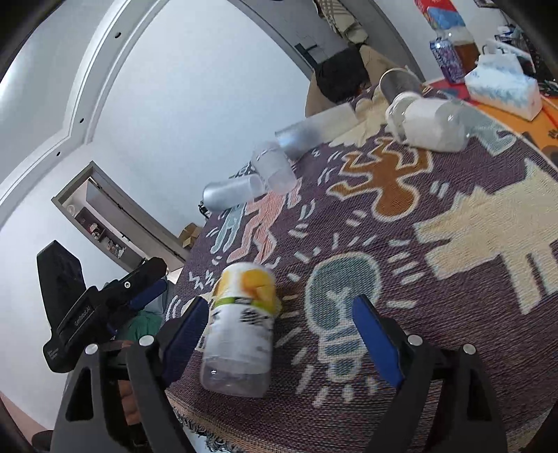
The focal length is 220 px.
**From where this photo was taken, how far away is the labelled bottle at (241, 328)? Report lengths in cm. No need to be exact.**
17

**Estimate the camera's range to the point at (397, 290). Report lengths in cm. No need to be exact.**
15

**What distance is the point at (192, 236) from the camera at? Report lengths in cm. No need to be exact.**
267

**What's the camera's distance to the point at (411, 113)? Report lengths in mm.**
188

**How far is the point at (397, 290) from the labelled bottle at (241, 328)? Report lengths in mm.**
132

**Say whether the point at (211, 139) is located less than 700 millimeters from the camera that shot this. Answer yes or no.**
No.

